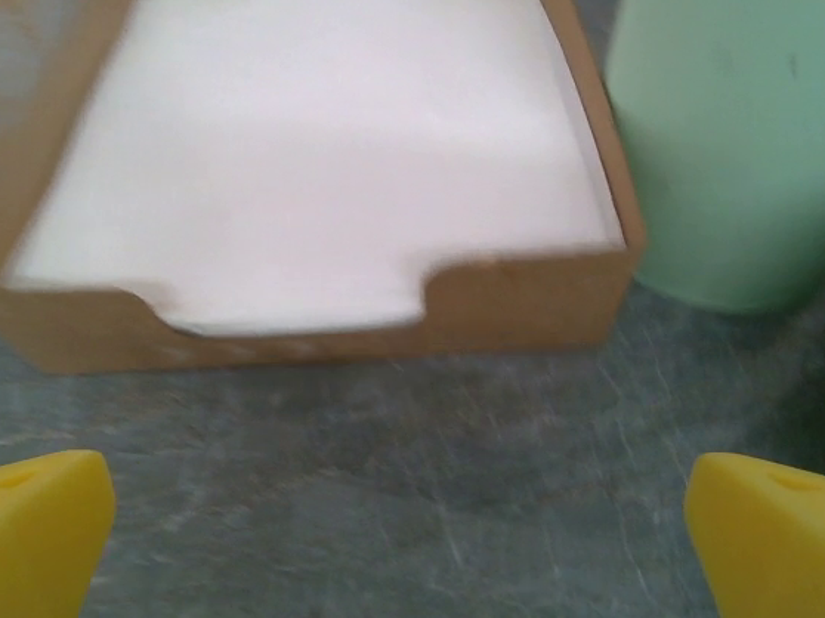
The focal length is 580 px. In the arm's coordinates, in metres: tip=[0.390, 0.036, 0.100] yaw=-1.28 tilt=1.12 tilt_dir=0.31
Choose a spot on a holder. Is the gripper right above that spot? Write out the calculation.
Holder: at (753, 102)
Spot straight below the gripper: (411, 582)
Gap right in the image ≈ 0.093 m
Gap up in the image ≈ 0.097 m
Image right, in the arm's axes = (cos(yaw), sin(yaw)) = (cos(-1.28), sin(-1.28)) = (0.287, -0.958)
Image up, in the arm's axes = (-sin(yaw), cos(yaw)) = (0.958, 0.287)
Move = gap right * image right + gap up * image up = 0.093 * (0.287, -0.958) + 0.097 * (0.958, 0.287) = (0.120, -0.061) m
Goal = tip + move = (0.390, 0.036) + (0.120, -0.061) = (0.510, -0.025) m
Distance to move = sqrt(0.120^2 + (-0.061)^2) = 0.135 m
Lined up (within 0.02 m)? 0.135 >= 0.02, so no
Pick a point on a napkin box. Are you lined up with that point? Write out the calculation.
Napkin box: at (311, 160)
Spot straight below the gripper: (411, 582)
Gap right in the image ≈ -0.034 m
Gap up in the image ≈ 0.134 m
Image right, in the arm's axes = (cos(yaw), sin(yaw)) = (cos(-1.28), sin(-1.28)) = (0.287, -0.958)
Image up, in the arm's axes = (-sin(yaw), cos(yaw)) = (0.958, 0.287)
Move = gap right * image right + gap up * image up = -0.034 * (0.287, -0.958) + 0.134 * (0.958, 0.287) = (0.119, 0.071) m
Goal = tip + move = (0.390, 0.036) + (0.119, 0.071) = (0.509, 0.107) m
Distance to move = sqrt(0.119^2 + 0.071^2) = 0.139 m
Lined up (within 0.02 m)? 0.139 >= 0.02, so no
